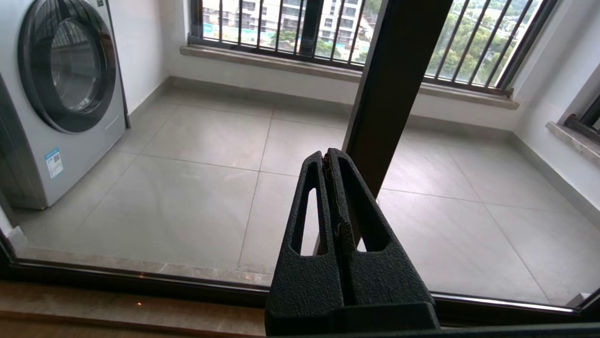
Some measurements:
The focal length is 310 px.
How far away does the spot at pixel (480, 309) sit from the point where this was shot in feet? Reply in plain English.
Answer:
Approximately 3.4 ft.
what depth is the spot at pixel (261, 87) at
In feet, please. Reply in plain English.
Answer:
That's 7.0 ft.
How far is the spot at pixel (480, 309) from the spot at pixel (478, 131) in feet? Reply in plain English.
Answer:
About 5.1 ft.
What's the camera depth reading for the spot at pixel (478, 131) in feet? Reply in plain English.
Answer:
That's 7.3 ft.
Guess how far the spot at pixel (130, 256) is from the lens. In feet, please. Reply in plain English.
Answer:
I'd say 3.4 ft.
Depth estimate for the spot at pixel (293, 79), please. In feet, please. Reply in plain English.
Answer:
Depth: 6.9 ft.
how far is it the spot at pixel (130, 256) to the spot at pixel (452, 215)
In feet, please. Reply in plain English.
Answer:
~4.7 ft
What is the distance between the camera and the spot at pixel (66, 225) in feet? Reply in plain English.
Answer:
Close to 3.6 ft.
